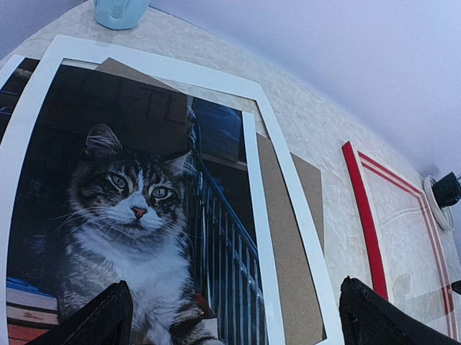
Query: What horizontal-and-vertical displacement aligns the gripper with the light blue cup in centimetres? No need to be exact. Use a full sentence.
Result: Lining up the fingers on the light blue cup means moving them 15 cm left and 16 cm up.
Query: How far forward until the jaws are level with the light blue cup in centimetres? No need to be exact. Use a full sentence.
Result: Counting only the direction the gripper points, the light blue cup is ahead of the jaw tips by 26 cm.
